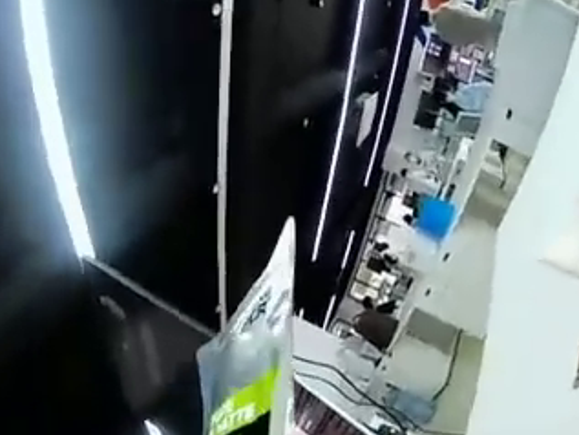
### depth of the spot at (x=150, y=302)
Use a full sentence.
From where the picture was taken, the spot at (x=150, y=302) is about 0.6 metres away.

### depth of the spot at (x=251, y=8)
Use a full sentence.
From where the picture was taken, the spot at (x=251, y=8) is about 2.7 metres away.

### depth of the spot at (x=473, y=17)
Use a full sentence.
From where the picture was taken, the spot at (x=473, y=17) is about 3.1 metres away.

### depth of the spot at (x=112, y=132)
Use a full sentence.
From where the picture was taken, the spot at (x=112, y=132) is about 2.1 metres away.

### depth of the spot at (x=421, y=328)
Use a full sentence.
From where the picture was taken, the spot at (x=421, y=328) is about 3.5 metres away.

